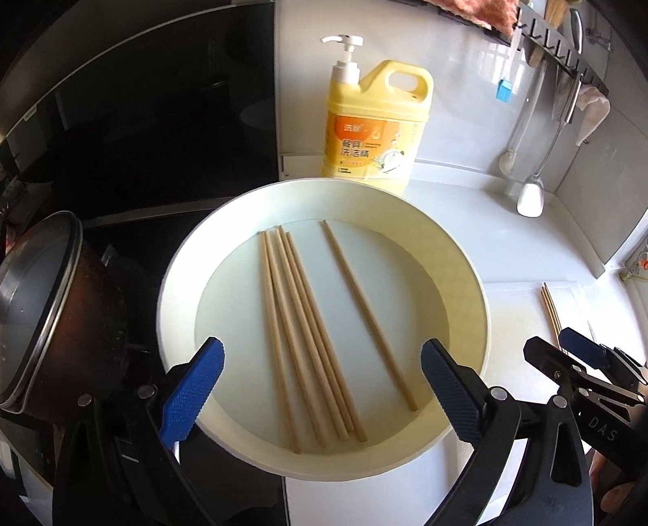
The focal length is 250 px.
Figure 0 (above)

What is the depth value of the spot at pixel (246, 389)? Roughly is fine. About 19 centimeters
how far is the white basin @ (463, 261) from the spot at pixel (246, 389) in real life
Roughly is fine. About 24 centimeters
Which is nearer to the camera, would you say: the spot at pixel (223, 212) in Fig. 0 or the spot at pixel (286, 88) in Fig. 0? The spot at pixel (223, 212) in Fig. 0
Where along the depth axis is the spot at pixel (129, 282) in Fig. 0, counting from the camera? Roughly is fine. About 21 centimeters
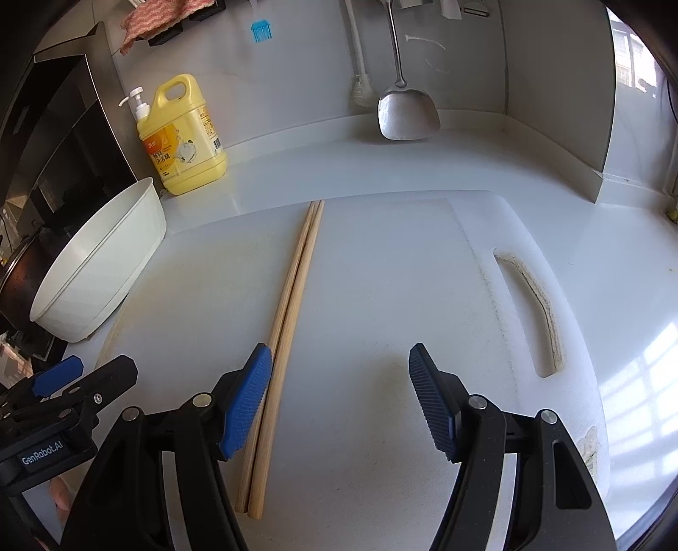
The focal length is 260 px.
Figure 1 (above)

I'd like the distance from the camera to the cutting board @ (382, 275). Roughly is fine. About 17 centimeters
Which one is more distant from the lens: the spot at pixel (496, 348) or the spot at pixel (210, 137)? The spot at pixel (210, 137)
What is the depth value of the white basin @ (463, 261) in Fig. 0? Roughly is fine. About 22 centimeters
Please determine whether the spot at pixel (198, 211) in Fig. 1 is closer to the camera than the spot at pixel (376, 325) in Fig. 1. No
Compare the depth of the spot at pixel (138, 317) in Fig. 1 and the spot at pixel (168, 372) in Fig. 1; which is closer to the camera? The spot at pixel (168, 372) in Fig. 1
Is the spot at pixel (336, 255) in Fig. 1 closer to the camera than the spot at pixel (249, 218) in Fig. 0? Yes
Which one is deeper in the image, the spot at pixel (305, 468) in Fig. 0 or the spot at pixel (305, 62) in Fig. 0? The spot at pixel (305, 62) in Fig. 0
